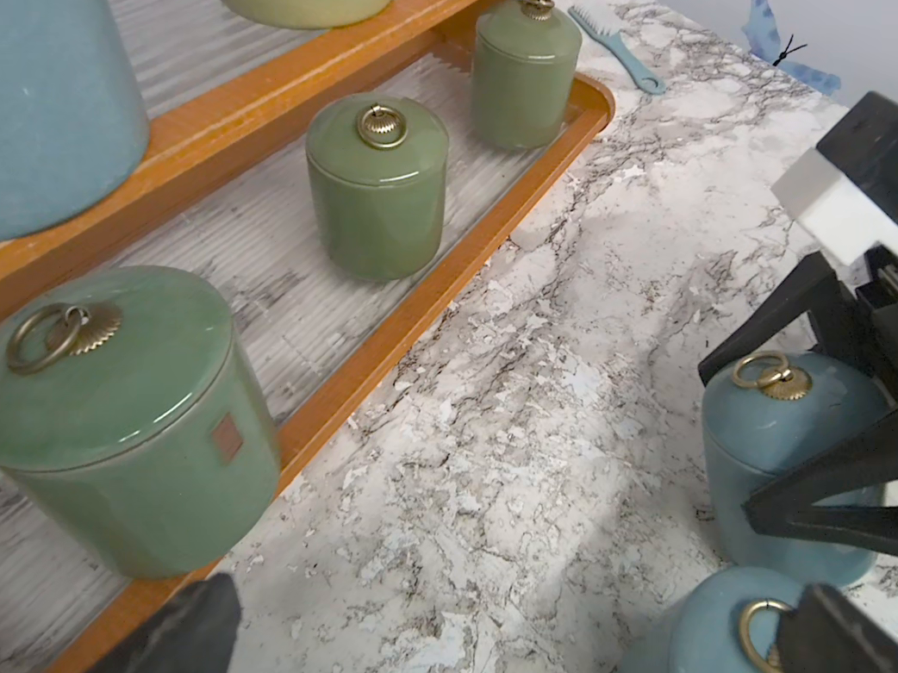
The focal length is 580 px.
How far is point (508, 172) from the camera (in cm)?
43.9
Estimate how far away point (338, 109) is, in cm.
30.0
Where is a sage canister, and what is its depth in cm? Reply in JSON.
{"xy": [113, 404], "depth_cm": 17.4}
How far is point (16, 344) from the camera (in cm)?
18.0
